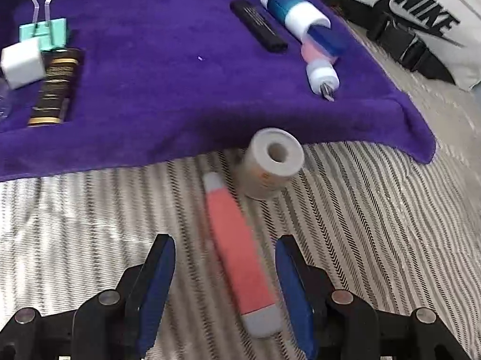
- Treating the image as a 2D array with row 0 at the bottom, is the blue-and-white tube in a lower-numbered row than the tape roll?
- no
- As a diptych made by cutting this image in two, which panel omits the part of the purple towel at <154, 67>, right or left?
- right
